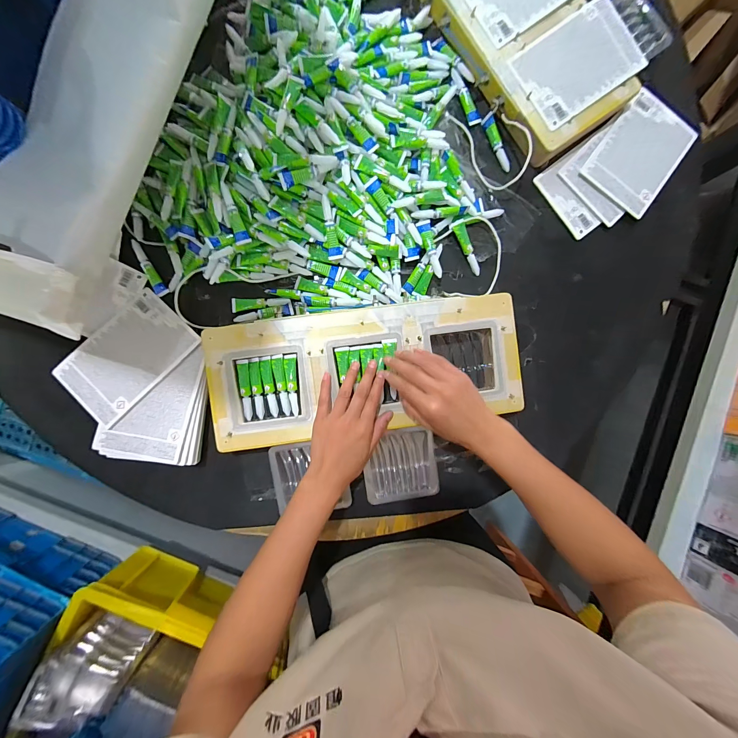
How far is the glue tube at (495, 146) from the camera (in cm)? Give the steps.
Edge pixels: (486, 114), (506, 173)
True size ≈ 9.2 cm
Apparent size = √((506 − 486)² + (173 − 114)²) = 62 px
Focal length ≈ 310 px
Distance = focal length × true size / apparent size = 310 × 9.2 / 62 = 46.0 cm
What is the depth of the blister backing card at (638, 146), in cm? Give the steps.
Edge pixels: (670, 109), (608, 197)
True size ≈ 16.2 cm
Apparent size = √((670 − 608)² + (197 − 109)²) = 108 px
Distance = focal length × true size / apparent size = 310 × 16.2 / 108 = 46.5 cm
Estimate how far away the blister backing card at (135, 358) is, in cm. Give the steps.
Edge pixels: (78, 402), (174, 312)
True size ≈ 18.2 cm
Apparent size = √((174 − 78)² + (402 − 312)²) = 132 px
Distance = focal length × true size / apparent size = 310 × 18.2 / 132 = 42.7 cm
